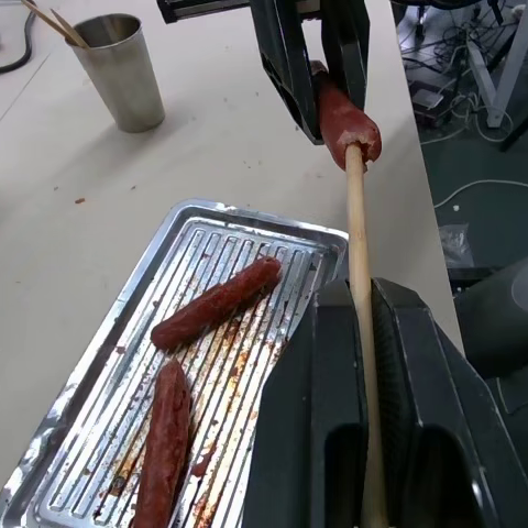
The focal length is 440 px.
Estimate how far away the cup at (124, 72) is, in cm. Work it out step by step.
True size ~ 5.1 cm
Endpoints: (91, 82), (150, 65)
Apparent size = sqrt((150 - 91)**2 + (82 - 65)**2) = 61 px
Distance from the camera = focal length * true size / apparent size = 440 * 5.1 / 61 = 36.8 cm
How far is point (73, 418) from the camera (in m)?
0.236
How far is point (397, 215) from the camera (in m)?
0.335
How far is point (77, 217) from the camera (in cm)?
35.3
